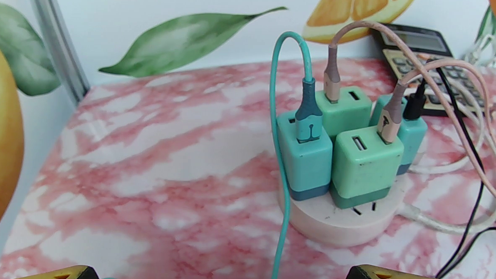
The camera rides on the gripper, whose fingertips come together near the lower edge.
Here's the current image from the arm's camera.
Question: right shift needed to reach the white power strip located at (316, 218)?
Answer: Yes.

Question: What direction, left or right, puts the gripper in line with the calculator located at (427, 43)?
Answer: right

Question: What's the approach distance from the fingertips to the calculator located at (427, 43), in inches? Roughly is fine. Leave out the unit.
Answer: 11

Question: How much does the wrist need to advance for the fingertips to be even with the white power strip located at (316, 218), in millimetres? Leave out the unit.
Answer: 66

